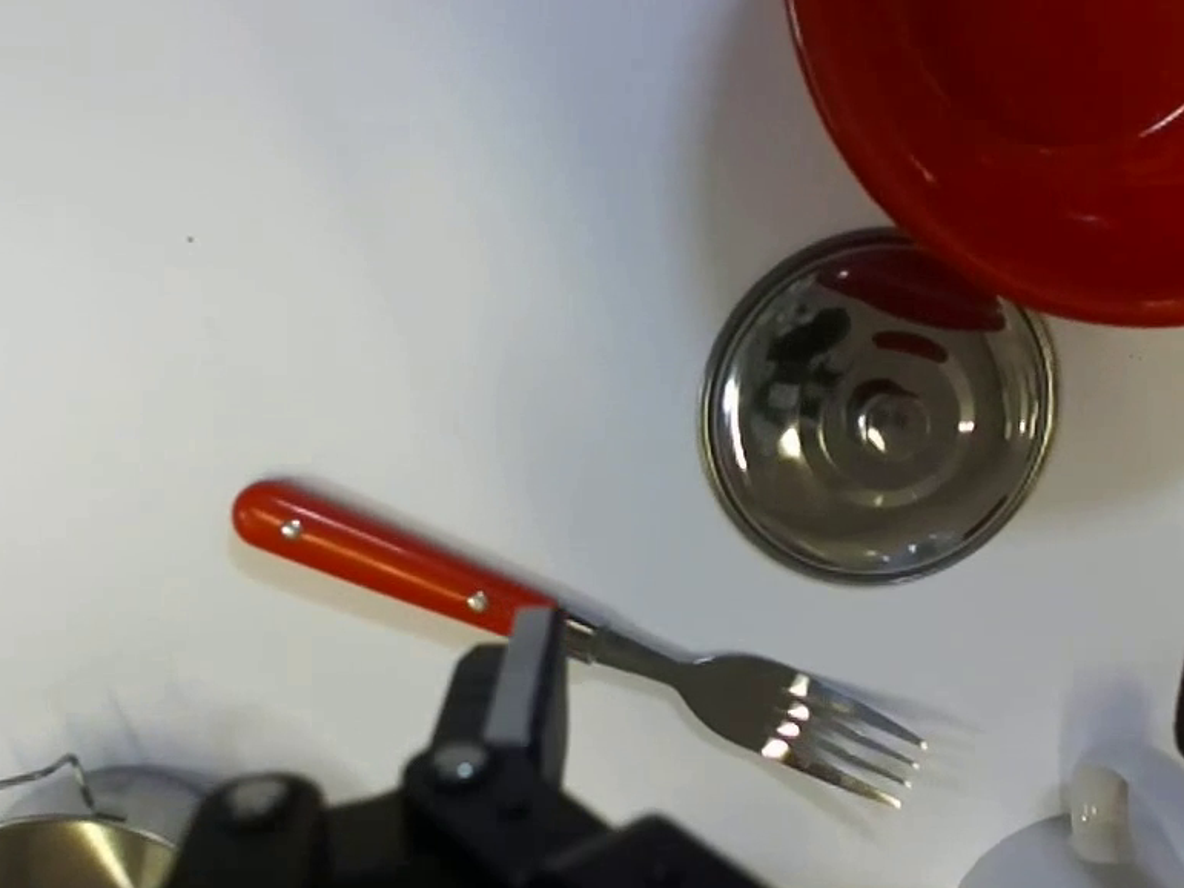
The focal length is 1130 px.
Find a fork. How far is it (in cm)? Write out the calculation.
Pixel: (782, 712)
Edges: (239, 493), (917, 768)
Span in the image = √((917 − 239)² + (768 − 493)²) = 732 px
True span ≈ 20.3 cm
Depth = focal length × true span / span in the image = 1130 × 20.3 / 732 = 31.3 cm
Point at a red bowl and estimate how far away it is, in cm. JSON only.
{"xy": [1157, 143], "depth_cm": 28.1}
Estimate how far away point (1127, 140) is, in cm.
28.2
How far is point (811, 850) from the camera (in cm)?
33.4
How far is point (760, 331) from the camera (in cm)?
29.2
